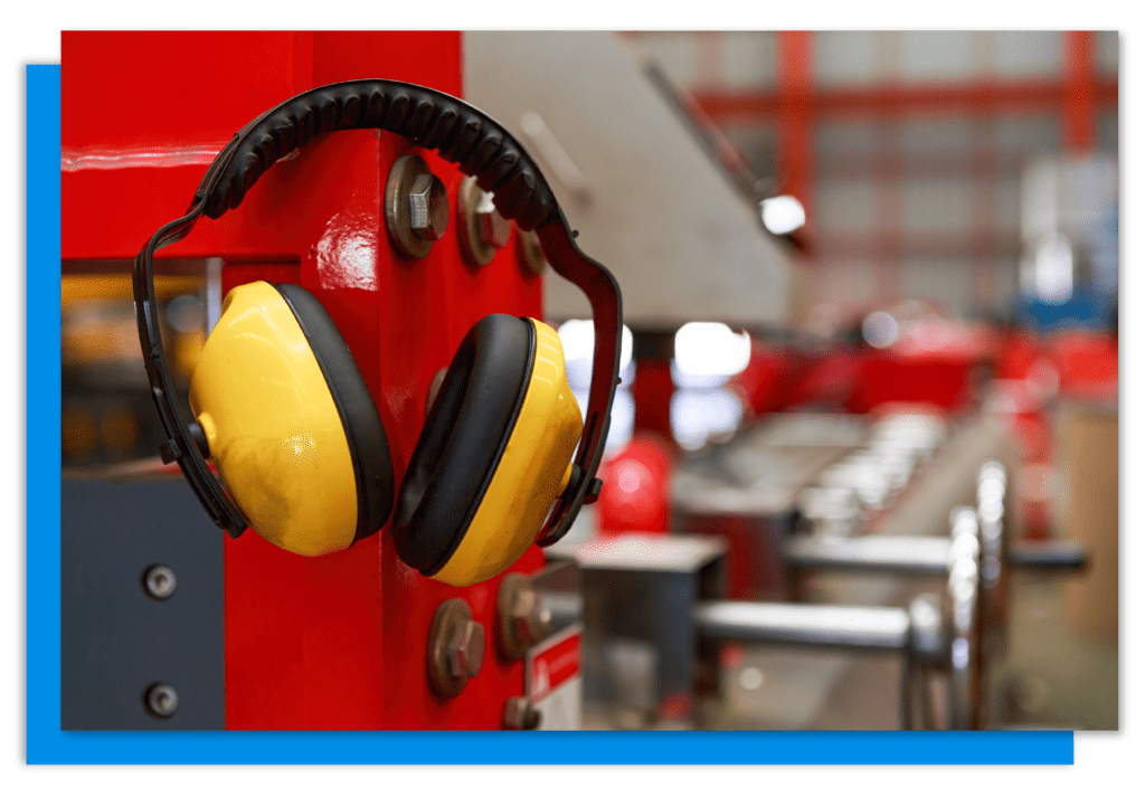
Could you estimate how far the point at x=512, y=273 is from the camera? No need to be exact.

about 70 centimetres

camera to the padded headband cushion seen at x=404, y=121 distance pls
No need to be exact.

about 57 centimetres

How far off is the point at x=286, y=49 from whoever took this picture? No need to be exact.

about 60 centimetres

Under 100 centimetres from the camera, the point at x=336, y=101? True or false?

true

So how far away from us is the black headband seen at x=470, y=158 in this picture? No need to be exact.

about 58 centimetres

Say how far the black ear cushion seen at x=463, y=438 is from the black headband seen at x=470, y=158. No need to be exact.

about 12 centimetres

